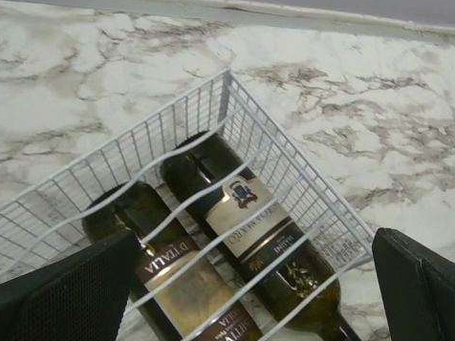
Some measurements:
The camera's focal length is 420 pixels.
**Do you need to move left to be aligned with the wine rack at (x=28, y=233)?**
Yes

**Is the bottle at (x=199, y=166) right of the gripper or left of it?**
Confirmed: left.

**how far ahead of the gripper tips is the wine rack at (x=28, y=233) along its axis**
149 mm in the pointing direction.

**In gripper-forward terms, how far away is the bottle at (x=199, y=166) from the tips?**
Roughly 177 mm.

